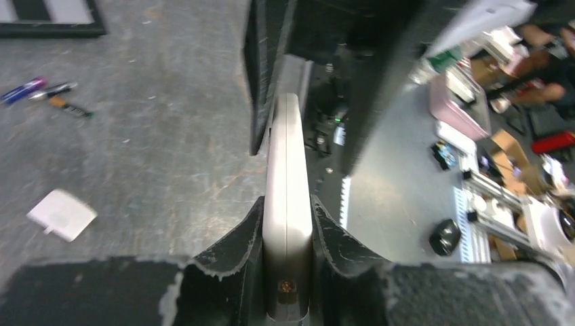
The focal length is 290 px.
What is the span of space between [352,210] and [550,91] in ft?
10.902

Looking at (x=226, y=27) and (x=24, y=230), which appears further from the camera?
(x=226, y=27)

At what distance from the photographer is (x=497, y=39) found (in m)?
1.155

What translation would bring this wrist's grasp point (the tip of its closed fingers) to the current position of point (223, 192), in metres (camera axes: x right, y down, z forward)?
(-0.094, 0.021, 0.258)

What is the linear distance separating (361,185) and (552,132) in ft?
12.872

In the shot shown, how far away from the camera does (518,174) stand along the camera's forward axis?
2.316 m

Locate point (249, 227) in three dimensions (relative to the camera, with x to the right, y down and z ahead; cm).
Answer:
(-1.5, 2.2, 9.9)

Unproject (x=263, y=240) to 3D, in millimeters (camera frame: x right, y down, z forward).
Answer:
(-9, 24, 93)

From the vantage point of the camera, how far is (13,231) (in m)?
0.282

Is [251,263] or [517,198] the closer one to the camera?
[251,263]

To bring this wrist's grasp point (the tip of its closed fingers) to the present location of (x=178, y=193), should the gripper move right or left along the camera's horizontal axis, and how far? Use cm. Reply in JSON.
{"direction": "left", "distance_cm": 14.4}

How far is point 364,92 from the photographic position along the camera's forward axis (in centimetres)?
16.5

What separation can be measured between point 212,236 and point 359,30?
0.307 metres

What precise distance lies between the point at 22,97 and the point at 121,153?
0.112m

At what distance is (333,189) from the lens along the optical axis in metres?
0.512

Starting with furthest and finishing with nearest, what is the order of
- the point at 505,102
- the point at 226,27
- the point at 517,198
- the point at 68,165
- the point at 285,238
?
1. the point at 505,102
2. the point at 517,198
3. the point at 226,27
4. the point at 68,165
5. the point at 285,238

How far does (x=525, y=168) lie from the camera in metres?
2.439

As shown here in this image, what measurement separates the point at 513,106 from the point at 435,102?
3.556 meters

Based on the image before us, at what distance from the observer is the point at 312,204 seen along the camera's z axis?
0.405 feet

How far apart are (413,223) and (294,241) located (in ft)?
1.885

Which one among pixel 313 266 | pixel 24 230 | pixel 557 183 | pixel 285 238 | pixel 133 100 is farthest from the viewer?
pixel 557 183

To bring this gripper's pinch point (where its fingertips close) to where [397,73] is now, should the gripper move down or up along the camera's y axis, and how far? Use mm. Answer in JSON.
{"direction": "up", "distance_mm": 65}

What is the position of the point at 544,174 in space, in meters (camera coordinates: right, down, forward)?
(2.089, 0.091, 2.398)

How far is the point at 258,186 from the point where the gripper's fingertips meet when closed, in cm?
29.5

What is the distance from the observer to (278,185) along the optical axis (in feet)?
0.367

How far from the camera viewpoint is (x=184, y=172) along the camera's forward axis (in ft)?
1.270

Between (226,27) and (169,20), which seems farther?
(226,27)
